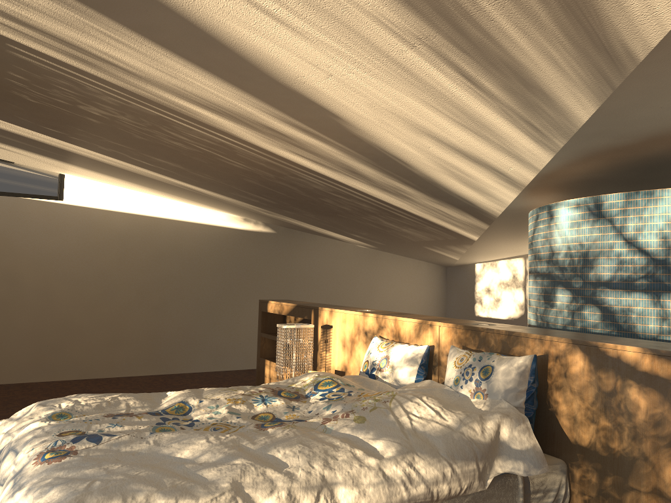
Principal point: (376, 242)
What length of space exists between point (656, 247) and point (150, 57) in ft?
9.18

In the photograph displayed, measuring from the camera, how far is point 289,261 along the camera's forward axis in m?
7.82

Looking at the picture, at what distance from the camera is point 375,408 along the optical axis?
2.43m

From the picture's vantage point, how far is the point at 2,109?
14.0ft

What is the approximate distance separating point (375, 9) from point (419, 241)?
5.13 meters

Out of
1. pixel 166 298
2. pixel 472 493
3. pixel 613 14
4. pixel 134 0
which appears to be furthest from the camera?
pixel 166 298

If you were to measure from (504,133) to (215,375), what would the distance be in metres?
5.10

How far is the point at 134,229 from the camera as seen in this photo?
6807mm

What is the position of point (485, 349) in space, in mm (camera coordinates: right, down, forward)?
(555, 543, 2948)

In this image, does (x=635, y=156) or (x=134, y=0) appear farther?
(x=635, y=156)

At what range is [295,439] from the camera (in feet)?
6.92

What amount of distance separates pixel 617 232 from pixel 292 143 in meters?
2.14

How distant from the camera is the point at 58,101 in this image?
3.87m

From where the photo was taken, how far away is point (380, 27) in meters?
2.25

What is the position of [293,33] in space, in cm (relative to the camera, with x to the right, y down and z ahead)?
(-34, -87, 241)

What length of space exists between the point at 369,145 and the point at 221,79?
1055mm

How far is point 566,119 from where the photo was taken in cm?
283

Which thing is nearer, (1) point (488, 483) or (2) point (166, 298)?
(1) point (488, 483)

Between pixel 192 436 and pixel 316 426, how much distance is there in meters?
0.51

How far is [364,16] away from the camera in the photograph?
219 centimetres

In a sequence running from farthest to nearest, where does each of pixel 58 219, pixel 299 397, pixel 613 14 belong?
pixel 58 219 → pixel 299 397 → pixel 613 14

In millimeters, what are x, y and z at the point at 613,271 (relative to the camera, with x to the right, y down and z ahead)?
(1337, 161, 3258)

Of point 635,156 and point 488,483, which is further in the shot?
point 635,156
